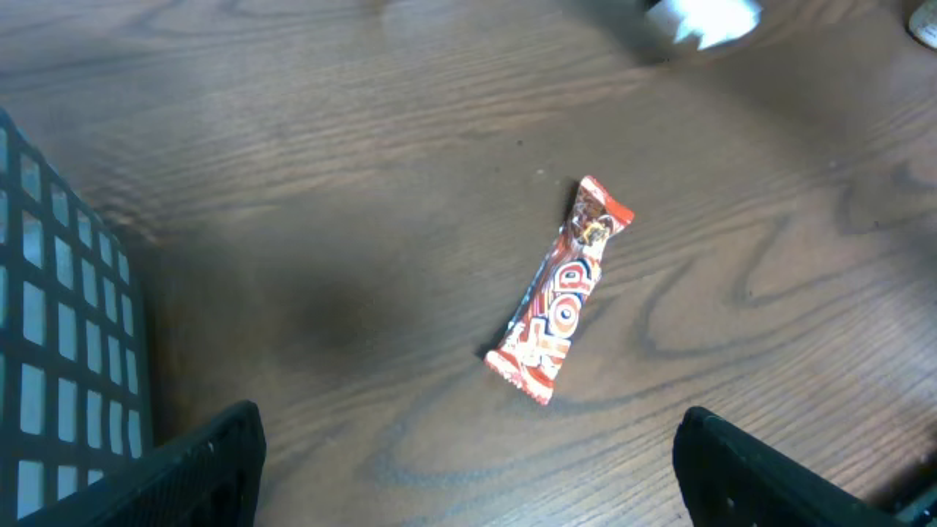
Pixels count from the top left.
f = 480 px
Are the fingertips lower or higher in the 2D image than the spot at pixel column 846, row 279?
lower
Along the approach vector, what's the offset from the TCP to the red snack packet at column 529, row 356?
20.6 centimetres
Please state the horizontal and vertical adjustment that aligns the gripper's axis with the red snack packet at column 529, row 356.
4.1 centimetres right, then 13.7 centimetres down
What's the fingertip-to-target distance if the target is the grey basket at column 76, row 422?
20.1 centimetres
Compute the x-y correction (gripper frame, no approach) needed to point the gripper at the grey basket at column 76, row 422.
16.8 centimetres left, then 7.6 centimetres down
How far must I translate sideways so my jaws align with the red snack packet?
4.1 centimetres right
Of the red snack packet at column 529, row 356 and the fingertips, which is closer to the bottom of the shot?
the fingertips
